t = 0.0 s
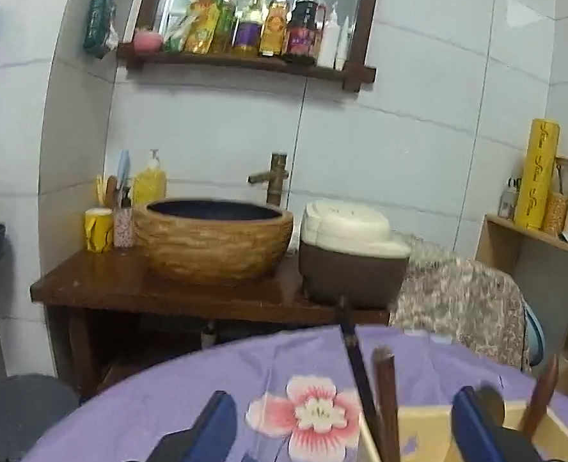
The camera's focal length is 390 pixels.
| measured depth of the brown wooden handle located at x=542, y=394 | 20.3 centimeters |
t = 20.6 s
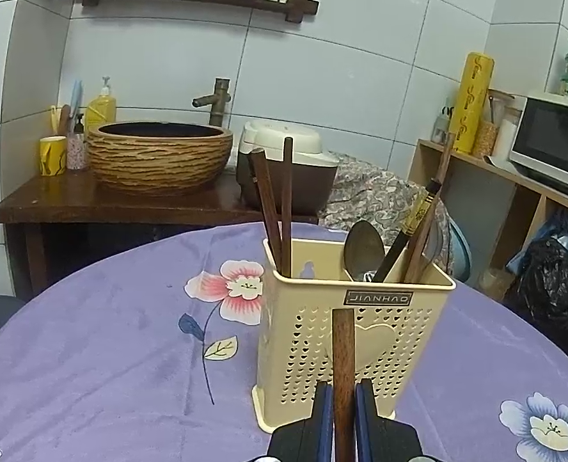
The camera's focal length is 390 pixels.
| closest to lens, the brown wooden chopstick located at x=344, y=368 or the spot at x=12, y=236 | The brown wooden chopstick located at x=344, y=368 |
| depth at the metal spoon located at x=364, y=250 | 31.6 centimeters |
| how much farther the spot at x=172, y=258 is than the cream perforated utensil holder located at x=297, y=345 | 30.4 centimeters |
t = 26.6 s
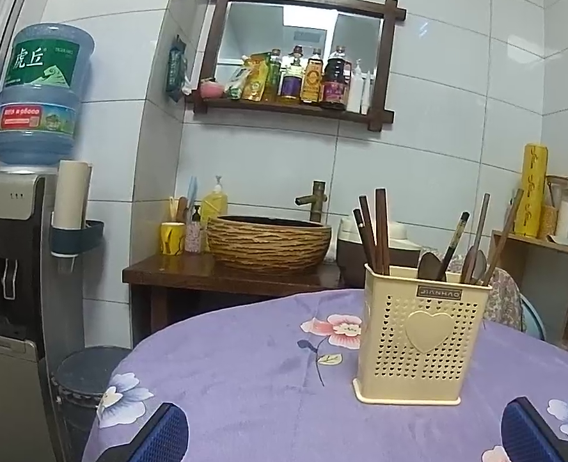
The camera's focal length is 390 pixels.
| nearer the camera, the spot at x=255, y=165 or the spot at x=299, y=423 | The spot at x=299, y=423 |
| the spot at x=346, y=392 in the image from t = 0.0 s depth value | 46.8 centimeters |
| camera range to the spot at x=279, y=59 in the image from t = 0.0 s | 101.9 centimeters |
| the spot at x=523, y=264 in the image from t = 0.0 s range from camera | 123.4 centimeters |
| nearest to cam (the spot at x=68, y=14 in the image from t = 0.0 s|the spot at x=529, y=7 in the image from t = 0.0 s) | The spot at x=68, y=14 in the image from t = 0.0 s |
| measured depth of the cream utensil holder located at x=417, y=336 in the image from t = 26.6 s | 39.9 centimeters |
